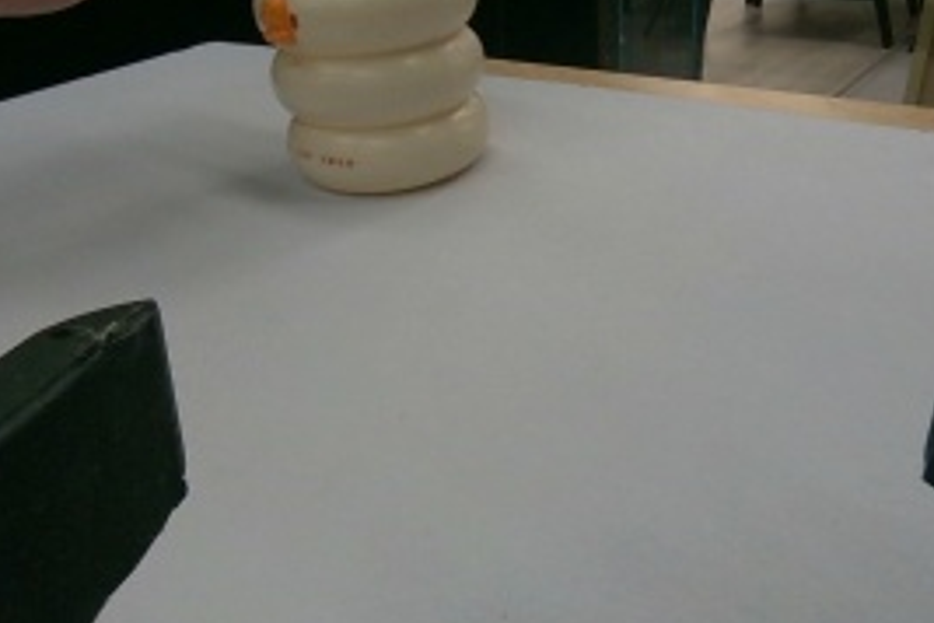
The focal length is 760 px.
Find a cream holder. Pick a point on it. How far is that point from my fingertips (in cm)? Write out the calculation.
Where the fingertips would meet: at (559, 383), depth ~ 11.2 cm
Cream holder: at (379, 64), depth ~ 33.5 cm
Forward = object depth - fingertip depth = 33.5 - 11.2 = 22.3 cm
Right of the fingertips ~ -6.1 cm
Down from the fingertips ~ -12.7 cm
Distance = sqrt(forward**2 + right**2 + down**2) = sqrt(22.3**2 + (-6.1)**2 + (-12.7)**2) = 26.4 cm
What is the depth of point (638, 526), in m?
0.187
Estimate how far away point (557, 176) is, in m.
0.373
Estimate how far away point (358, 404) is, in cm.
23.7
